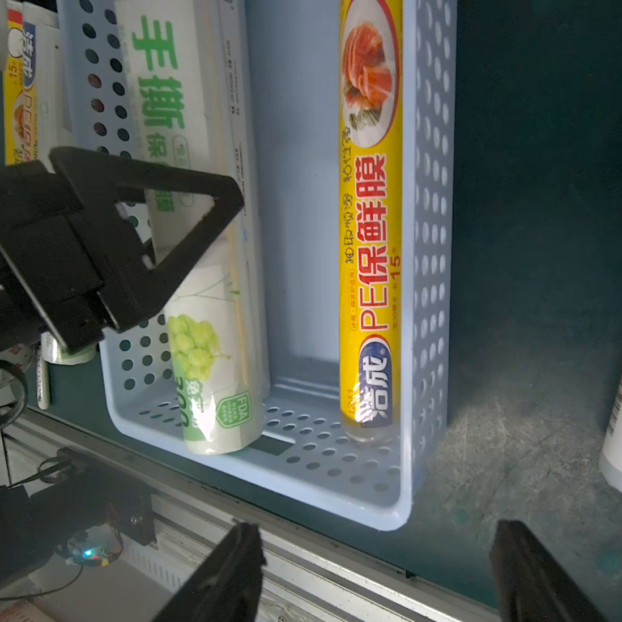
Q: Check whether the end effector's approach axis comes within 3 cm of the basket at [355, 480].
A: no
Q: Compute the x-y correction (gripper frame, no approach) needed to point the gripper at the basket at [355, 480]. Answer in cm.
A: left 0.6 cm and down 6.8 cm
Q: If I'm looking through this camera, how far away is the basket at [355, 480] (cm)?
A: 20.4 cm
